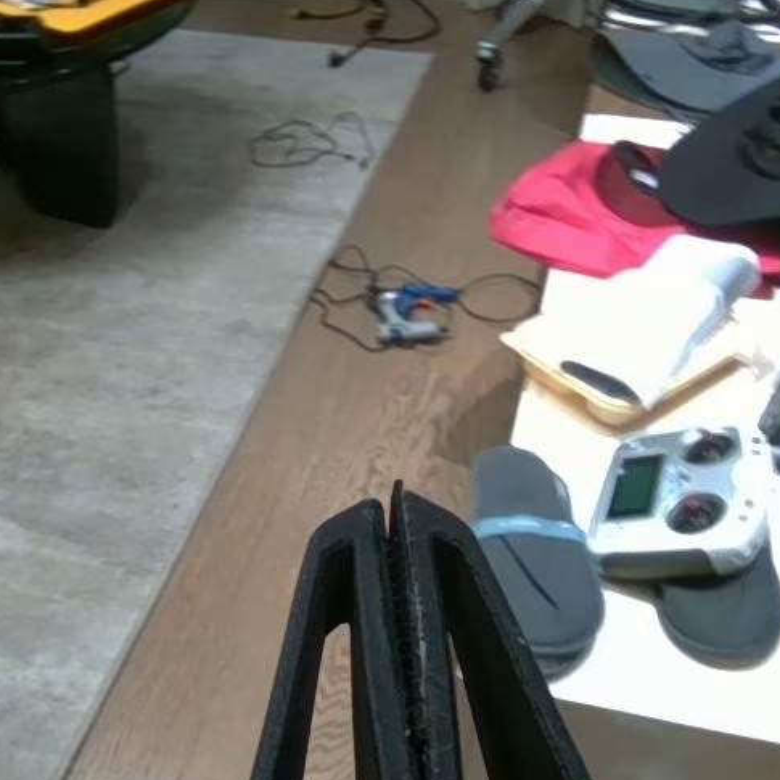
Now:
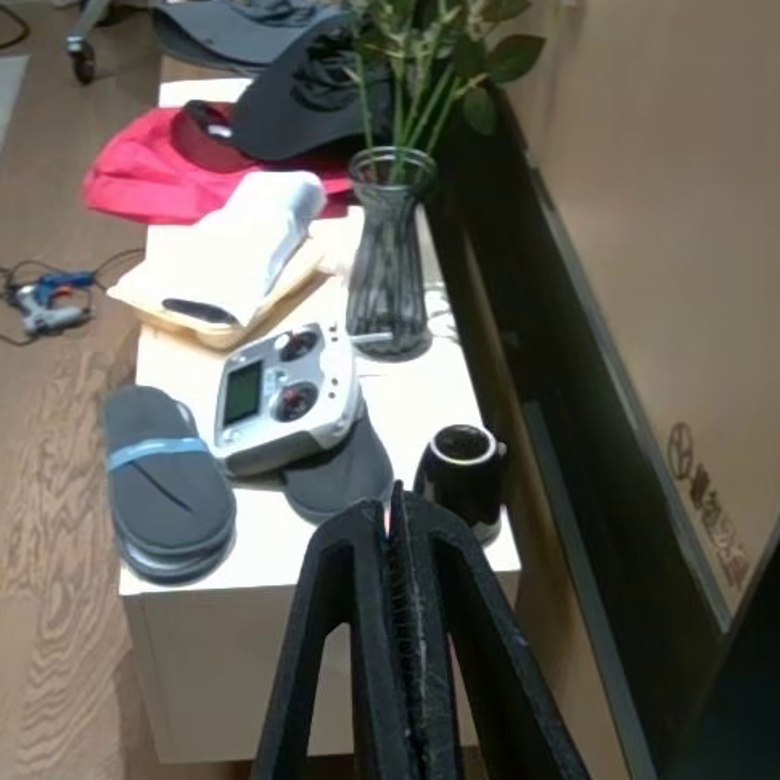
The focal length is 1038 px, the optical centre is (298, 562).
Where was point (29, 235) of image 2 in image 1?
[400, 239]
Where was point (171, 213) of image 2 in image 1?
[579, 261]
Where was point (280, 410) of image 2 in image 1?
[676, 518]
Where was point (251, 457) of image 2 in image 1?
[631, 561]
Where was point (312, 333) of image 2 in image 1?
[729, 439]
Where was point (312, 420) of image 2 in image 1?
[713, 540]
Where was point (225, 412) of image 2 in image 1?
[610, 503]
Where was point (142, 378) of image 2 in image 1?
[518, 439]
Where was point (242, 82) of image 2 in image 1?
[677, 128]
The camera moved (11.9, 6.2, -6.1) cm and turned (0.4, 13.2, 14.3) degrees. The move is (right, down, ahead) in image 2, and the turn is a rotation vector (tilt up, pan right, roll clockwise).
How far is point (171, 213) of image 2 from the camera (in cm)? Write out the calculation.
In image 1: (579, 261)
Lens distortion: small
Corrected for the turn = (579, 261) rotated by (-0.4, -13.2, -14.3) degrees = (257, 247)
Disparity in x = 257 − 171 = 86 px
Pixels from centre = 257 − 298 = -41 px
Depth = (focal length × move right − pixels from centre × move ahead) / disparity = (1038 × 11.9 − (-41) × (-6.1)) / 86 = (12352.2 − 250.1) / 86 = 12102.1 / 86 = 140.7 cm
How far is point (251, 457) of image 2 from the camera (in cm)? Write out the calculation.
In image 1: (631, 561)
Lens distortion: small
Corrected for the turn = (631, 561) rotated by (-0.4, -13.2, -14.3) degrees = (375, 518)
Disparity in x = 375 − 251 = 124 px
Pixels from centre = 375 − 298 = 77 px
Depth = (focal length × move right − pixels from centre × move ahead) / disparity = (1038 × 11.9 − 77 × (-6.1)) / 124 = (12352.2 − (-469.7)) / 124 = 12821.9 / 124 = 103.4 cm
